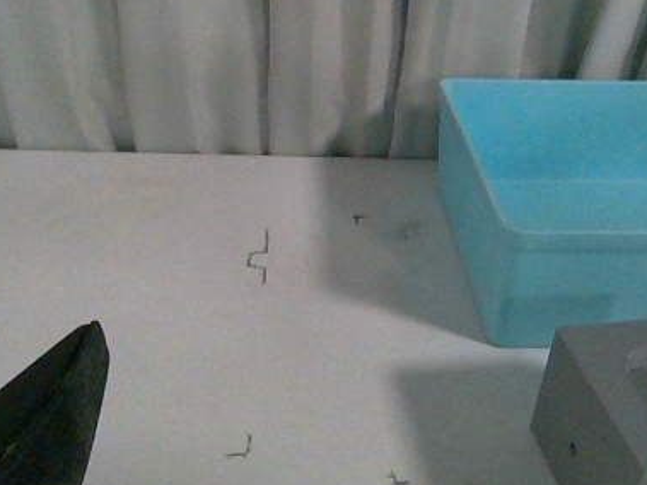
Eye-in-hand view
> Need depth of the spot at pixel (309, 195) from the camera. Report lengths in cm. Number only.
61.5
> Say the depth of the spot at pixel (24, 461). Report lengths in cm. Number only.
7.7
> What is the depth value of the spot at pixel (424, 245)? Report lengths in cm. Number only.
55.9
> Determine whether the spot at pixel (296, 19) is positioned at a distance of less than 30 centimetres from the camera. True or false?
False
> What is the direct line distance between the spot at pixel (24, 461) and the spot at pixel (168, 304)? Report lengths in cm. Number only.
42.6
